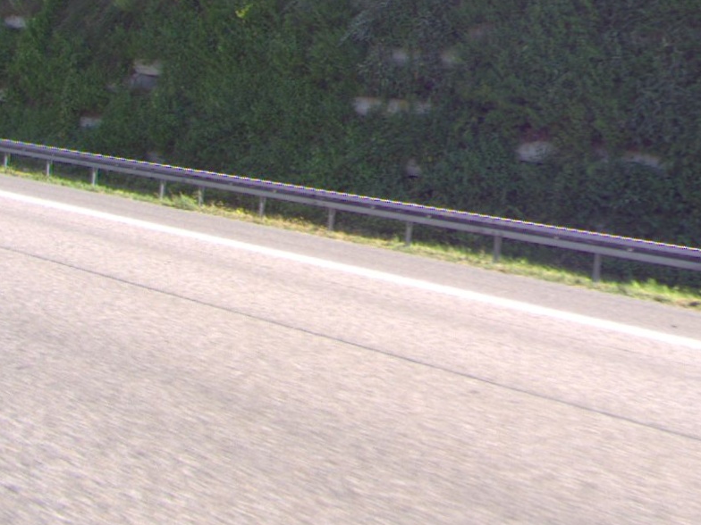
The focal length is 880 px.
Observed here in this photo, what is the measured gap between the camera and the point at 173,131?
25.4m

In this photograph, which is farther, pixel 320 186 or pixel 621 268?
pixel 320 186

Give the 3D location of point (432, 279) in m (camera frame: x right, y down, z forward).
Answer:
(1.14, 0.23, 12.31)

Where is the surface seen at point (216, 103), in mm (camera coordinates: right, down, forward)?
(-3450, -4117, 24396)

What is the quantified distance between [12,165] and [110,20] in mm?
5058

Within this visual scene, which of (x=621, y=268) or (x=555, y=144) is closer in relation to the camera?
(x=621, y=268)

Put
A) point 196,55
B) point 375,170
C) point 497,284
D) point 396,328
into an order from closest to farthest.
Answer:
point 396,328 → point 497,284 → point 375,170 → point 196,55

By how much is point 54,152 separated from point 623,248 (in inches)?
615

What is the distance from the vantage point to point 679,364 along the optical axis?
25.9 feet

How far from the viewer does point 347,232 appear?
1882cm

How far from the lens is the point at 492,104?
62.5ft

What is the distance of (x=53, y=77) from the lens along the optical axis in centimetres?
2948

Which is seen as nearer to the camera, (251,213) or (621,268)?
(621,268)

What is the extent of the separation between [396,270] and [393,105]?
865 centimetres

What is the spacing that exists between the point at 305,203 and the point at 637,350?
10425 mm

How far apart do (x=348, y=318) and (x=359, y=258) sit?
5.52m

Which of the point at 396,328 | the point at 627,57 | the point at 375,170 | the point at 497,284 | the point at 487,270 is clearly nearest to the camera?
the point at 396,328

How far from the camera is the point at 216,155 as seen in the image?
23.9 metres

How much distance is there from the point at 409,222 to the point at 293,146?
6.78 m

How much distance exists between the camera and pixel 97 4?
29294mm

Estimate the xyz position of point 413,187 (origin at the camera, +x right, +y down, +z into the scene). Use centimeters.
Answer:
(144, -162, 2007)

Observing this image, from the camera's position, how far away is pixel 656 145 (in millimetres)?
16164

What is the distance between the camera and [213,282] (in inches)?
400
